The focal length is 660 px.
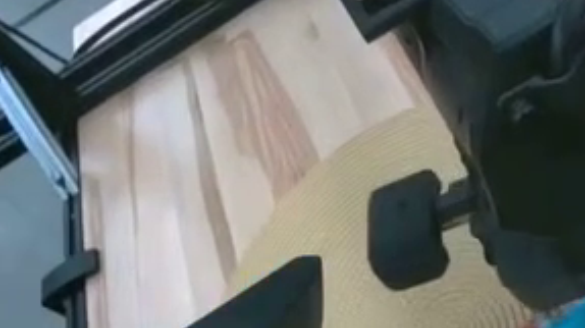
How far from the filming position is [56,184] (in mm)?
687

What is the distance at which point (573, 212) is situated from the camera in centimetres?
19.8

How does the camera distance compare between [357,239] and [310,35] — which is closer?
[357,239]

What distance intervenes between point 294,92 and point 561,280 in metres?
0.390

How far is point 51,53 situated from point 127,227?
9.85 inches

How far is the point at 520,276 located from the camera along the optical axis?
0.784 ft

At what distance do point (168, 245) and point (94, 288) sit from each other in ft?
0.250

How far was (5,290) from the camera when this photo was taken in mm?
2106

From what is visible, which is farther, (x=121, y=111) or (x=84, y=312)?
(x=121, y=111)

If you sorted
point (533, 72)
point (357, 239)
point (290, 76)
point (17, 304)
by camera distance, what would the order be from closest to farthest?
point (533, 72), point (357, 239), point (290, 76), point (17, 304)

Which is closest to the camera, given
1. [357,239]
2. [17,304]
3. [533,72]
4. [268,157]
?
[533,72]

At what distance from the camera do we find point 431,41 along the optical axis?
0.212 meters

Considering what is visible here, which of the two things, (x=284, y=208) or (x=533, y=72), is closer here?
(x=533, y=72)

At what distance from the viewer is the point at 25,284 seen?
2068 millimetres

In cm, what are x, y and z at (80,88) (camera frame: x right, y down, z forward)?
(-22.1, -8.0, 75.3)

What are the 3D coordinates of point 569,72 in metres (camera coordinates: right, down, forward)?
(0.076, -0.025, 0.172)

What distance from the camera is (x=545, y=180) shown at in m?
0.190

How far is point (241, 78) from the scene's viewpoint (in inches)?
25.59

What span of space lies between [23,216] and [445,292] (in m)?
2.090

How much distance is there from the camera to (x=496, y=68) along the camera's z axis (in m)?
0.172

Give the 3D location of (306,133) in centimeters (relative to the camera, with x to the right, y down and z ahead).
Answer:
(1.4, -2.5, 55.9)

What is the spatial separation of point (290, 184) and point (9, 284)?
1804 millimetres

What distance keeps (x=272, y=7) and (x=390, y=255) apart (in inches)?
16.95
